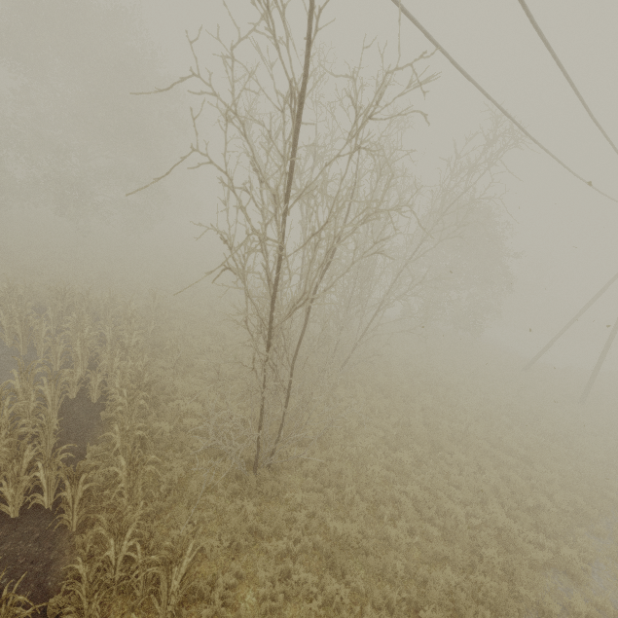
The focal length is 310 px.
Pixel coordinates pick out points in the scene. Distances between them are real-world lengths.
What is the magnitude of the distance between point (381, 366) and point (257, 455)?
10443 millimetres

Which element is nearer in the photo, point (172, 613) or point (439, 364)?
point (172, 613)

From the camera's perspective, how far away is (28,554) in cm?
590

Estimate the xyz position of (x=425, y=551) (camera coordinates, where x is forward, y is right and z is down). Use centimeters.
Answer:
(769, 288, 598)

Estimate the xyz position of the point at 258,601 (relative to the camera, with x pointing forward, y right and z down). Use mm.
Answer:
(6090, -989, 5721)

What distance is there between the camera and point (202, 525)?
7199 millimetres

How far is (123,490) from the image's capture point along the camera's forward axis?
615 cm

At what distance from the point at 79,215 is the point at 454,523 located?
93.8 feet

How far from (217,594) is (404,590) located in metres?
3.92

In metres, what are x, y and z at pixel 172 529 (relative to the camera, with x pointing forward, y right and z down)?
(6.47, -2.83, 4.59)

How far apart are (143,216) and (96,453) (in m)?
25.5

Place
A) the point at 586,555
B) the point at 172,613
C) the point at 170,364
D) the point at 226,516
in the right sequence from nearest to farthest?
the point at 172,613 → the point at 226,516 → the point at 586,555 → the point at 170,364

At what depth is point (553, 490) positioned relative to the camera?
10.9 metres

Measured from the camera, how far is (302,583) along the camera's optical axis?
6.50 meters

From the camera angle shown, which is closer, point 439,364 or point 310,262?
point 310,262

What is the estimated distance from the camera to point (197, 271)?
26.4 meters

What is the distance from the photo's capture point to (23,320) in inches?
473

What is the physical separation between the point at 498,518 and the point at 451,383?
8.61 m

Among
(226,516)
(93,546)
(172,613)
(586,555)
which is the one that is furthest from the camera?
(586,555)

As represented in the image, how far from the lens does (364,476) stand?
889cm

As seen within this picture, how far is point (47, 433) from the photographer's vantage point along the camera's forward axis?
762 cm

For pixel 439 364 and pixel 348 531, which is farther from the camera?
pixel 439 364

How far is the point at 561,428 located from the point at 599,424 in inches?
160
